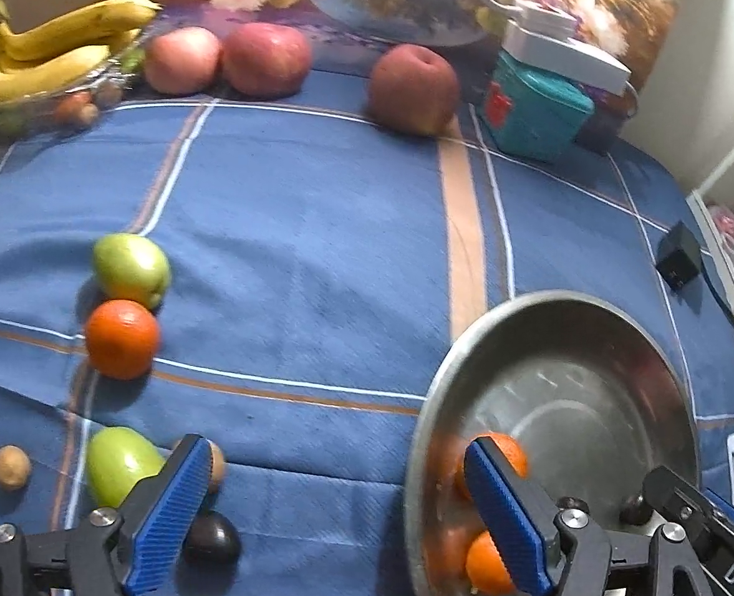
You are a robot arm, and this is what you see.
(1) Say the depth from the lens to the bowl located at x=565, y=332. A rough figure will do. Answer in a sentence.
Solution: The bowl located at x=565, y=332 has a depth from the camera of 0.22 metres.
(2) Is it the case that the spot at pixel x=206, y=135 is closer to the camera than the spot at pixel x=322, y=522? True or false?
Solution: false
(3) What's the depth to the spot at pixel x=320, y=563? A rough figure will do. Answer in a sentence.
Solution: The spot at pixel x=320, y=563 is at a depth of 0.14 metres.
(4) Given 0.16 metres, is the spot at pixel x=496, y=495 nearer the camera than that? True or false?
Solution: true
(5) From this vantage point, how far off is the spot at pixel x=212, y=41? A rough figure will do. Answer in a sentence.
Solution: From where the picture was taken, the spot at pixel x=212, y=41 is about 0.26 metres away.
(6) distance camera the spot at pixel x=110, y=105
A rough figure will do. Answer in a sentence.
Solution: From where the picture was taken, the spot at pixel x=110, y=105 is about 0.26 metres away.
